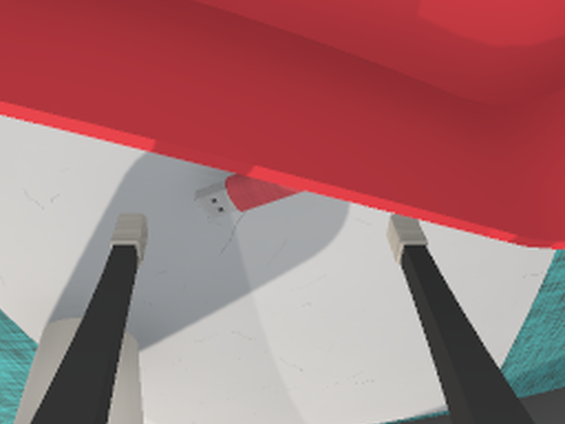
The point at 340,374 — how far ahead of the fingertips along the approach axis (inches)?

2.6

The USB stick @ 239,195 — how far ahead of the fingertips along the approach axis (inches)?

0.4

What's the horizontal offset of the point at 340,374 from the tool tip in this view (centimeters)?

5.6 to the right

